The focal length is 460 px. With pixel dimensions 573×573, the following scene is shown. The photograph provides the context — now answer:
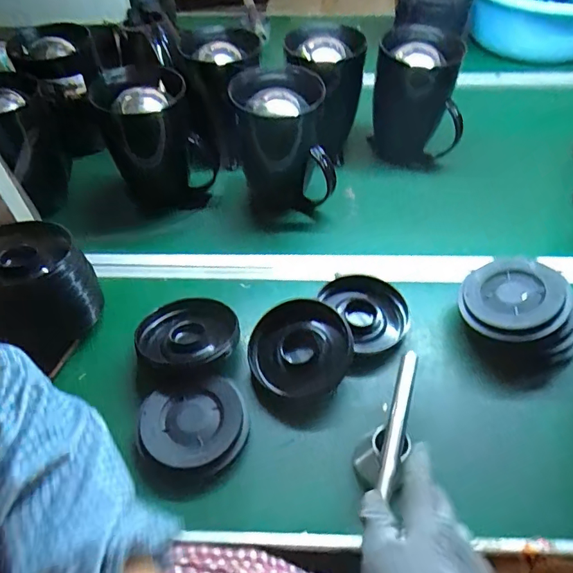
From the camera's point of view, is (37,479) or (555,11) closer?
(37,479)

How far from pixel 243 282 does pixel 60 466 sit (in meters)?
0.39

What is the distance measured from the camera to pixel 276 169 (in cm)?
70.6

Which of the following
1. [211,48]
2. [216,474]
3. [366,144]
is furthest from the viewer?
[366,144]

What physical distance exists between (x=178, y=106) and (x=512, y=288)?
0.50 metres

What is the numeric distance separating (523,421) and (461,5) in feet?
2.99

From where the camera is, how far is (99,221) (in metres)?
0.82

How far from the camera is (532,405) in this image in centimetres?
54.1

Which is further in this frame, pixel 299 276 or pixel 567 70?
pixel 567 70

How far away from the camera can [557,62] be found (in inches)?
42.92

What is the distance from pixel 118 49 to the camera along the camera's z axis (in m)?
0.99

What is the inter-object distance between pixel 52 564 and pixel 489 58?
1.26 metres

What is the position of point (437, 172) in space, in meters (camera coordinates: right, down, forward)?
(0.268, -0.202, 0.823)

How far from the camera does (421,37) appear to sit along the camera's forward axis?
758mm

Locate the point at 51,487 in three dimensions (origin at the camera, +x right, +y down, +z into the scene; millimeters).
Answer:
(-145, 123, 285)

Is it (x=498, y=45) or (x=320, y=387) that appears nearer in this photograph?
(x=320, y=387)

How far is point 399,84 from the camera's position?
0.76 m

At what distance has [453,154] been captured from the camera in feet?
2.63

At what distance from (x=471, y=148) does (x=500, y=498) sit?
55.3cm

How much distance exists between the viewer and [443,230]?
0.81 meters

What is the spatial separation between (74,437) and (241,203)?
491 mm

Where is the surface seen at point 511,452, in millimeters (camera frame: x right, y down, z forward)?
(255, 188, 525)

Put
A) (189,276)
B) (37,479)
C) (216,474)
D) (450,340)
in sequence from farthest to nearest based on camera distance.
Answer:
(189,276) > (450,340) > (216,474) > (37,479)
